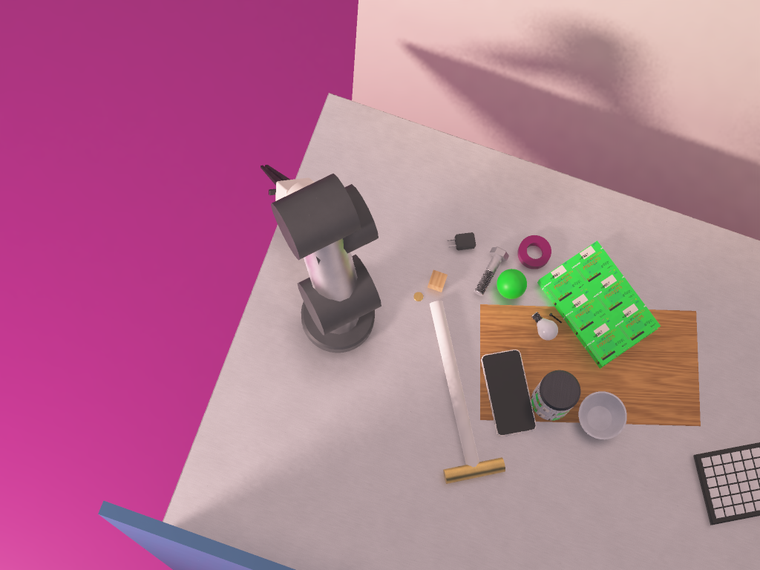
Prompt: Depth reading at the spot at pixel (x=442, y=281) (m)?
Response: 2.71

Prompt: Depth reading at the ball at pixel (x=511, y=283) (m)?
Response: 2.68

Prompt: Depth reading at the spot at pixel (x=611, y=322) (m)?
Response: 2.71

